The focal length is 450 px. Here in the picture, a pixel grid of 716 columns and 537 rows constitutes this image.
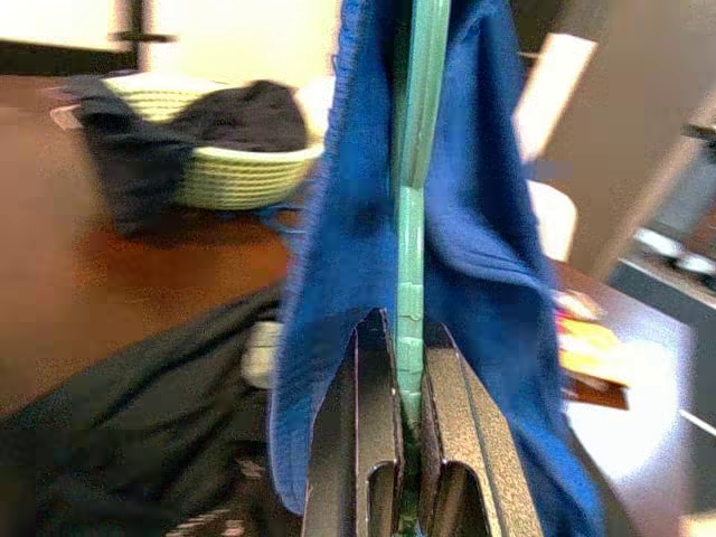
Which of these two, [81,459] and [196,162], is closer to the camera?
[81,459]

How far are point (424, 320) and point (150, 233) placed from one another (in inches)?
17.97

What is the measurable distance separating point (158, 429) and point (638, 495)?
1.181 ft

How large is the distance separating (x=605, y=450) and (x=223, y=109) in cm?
57.1

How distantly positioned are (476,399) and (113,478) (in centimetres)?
26.5

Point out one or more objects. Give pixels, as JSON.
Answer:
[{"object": "teal hanger", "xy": [412, 201]}]

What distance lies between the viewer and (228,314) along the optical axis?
1.258ft

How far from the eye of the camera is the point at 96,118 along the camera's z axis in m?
0.40

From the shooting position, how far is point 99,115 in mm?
398

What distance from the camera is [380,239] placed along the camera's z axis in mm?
118

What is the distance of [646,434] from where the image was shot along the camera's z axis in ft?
1.35

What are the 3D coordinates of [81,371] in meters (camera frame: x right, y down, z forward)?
(-0.191, 0.075, 0.309)

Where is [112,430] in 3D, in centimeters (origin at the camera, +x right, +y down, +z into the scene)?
(-15.5, 10.6, 28.3)

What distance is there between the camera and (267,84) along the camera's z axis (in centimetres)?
63.6

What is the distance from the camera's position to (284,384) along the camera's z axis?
11.2cm

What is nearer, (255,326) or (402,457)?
(402,457)

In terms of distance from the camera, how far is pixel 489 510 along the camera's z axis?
6.0cm

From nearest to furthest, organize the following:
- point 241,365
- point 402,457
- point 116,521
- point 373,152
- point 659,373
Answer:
point 402,457
point 373,152
point 116,521
point 241,365
point 659,373
